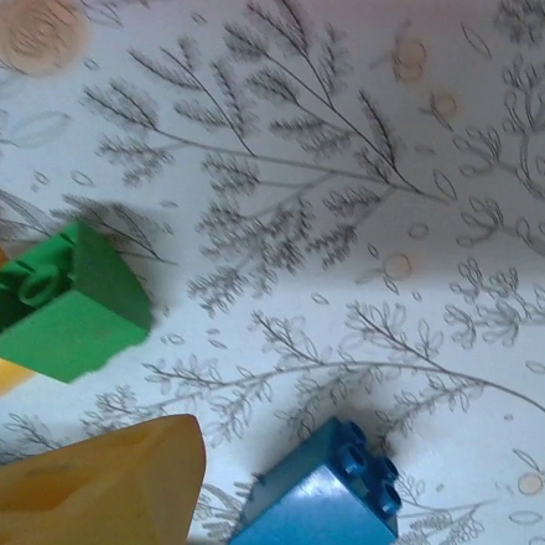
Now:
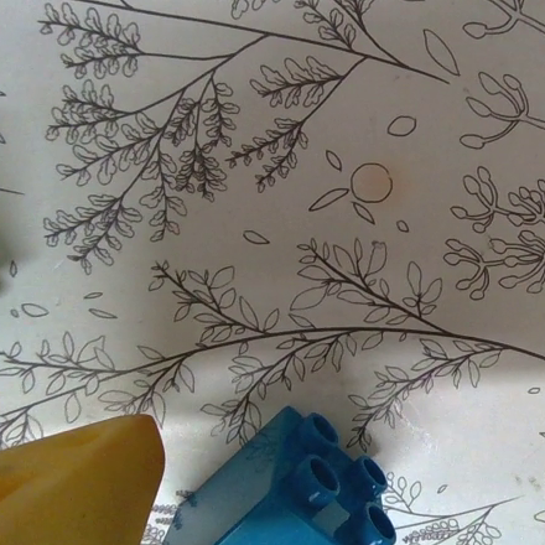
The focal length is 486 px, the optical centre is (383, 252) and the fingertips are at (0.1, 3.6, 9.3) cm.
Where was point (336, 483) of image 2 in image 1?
[364, 463]
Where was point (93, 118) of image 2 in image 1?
[226, 220]
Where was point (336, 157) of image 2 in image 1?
[374, 249]
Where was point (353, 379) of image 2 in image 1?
[379, 400]
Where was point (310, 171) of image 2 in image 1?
[357, 257]
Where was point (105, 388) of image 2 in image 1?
[213, 394]
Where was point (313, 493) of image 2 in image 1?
[350, 466]
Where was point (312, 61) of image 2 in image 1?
[362, 189]
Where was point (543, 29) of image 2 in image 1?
[512, 171]
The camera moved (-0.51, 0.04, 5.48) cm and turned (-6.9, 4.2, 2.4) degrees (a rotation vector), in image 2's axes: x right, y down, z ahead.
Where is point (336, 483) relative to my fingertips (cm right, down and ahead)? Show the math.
Match in image 1: (364, 463)
Lens distortion: small
Corrected for the turn = (364, 463) rotated by (6.9, -4.2, -2.4) degrees = (337, 399)
Disparity in y = 399 - 483 = -84 px
Pixels from centre = 399 - 252 = 147 px
Depth = (focal length * move down - pixels from centre * move ahead) / disparity = (486 * 0.04 - 147 * 5.48) / (-84) = (19.44 - 805.56) / (-84) = -786.12 / (-84) = 9.4 cm
Right of the camera = (x - centre x) * depth / focal length = (336 - 383) * 9.4 / 486 = -0.9 cm
Down from the camera = (y - centre y) * depth / focal length = (483 - 252) * 9.4 / 486 = 4.5 cm
From the fingertips = (right, down, depth) - fingertips = (-0.9, 4.5, 9.4) - (0.1, 3.6, 9.3) = (-1.0, 0.9, 0.1) cm
Between the fingers? yes
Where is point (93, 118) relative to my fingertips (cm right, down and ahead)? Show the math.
Match in image 1: (226, 220)
Lens distortion: small
Corrected for the turn = (226, 220) rotated by (6.9, -4.2, -2.4) degrees = (180, 166)
Disparity in x = 180 - 93 = 87 px
Pixels from centre = 180 - 383 = -203 px
Depth = (focal length * move right - pixels from centre * move ahead) / disparity = (486 * (-0.51) - (-203) * 5.48) / 87 = (-247.86 - (-1112.44)) / 87 = 864.58 / 87 = 9.9 cm
Right of the camera = (x - centre x) * depth / focal length = (93 - 383) * 9.9 / 486 = -5.9 cm
Down from the camera = (y - centre y) * depth / focal length = (118 - 252) * 9.9 / 486 = -2.7 cm
From the fingertips = (right, down, depth) - fingertips = (-5.9, -2.7, 9.9) - (0.1, 3.6, 9.3) = (-6.0, -6.3, 0.6) cm
Between the fingers? no
